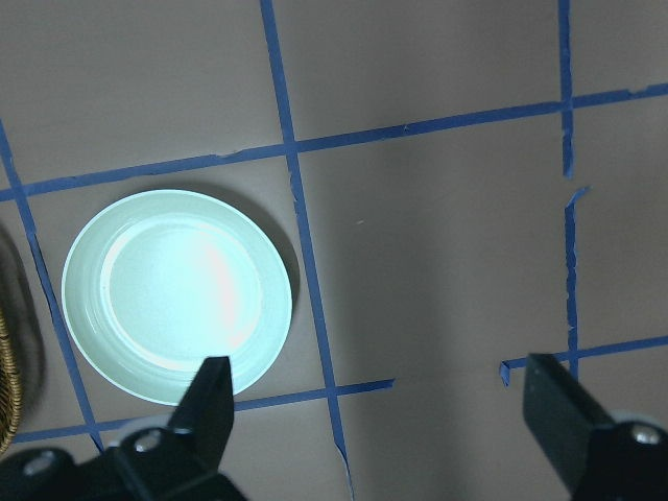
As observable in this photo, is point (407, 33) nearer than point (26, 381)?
Yes

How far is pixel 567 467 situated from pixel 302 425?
39.5 centimetres

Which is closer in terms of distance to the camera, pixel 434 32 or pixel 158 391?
pixel 434 32

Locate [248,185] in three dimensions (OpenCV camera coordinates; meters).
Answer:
(-0.080, -0.055, 0.420)

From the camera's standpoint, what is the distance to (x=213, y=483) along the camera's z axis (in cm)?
8.0

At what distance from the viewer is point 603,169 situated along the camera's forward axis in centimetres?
42.7

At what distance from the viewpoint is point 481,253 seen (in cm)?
44.3

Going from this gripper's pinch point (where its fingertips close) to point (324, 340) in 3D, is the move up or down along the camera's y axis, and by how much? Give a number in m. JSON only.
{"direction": "down", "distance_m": 0.048}

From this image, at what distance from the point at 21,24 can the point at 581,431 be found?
1.520ft

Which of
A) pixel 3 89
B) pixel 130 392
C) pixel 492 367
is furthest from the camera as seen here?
pixel 492 367

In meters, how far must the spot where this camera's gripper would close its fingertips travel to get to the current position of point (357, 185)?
0.280

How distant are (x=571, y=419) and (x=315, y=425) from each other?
0.399 m

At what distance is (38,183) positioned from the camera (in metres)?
0.413

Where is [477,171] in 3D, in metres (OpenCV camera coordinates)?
(0.117, -0.067, 0.423)

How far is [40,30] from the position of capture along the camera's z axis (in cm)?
38.3

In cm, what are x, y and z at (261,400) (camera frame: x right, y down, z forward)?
(-7.8, 14.7, 47.3)

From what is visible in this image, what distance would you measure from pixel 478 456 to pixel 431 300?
180 mm

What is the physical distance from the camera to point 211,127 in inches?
16.00

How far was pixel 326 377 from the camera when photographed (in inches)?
18.47

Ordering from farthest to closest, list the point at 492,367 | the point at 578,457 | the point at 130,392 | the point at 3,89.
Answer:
1. the point at 492,367
2. the point at 130,392
3. the point at 3,89
4. the point at 578,457

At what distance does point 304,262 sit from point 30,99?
0.855 feet

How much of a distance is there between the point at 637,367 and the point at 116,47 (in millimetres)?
554

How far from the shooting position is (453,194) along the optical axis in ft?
1.403

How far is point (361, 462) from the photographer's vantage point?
1.624 feet

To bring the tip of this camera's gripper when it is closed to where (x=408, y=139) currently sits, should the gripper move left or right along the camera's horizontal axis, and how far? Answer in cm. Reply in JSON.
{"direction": "right", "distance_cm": 4.5}

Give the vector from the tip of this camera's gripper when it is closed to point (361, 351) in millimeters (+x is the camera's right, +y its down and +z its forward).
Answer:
(7, 59, 304)
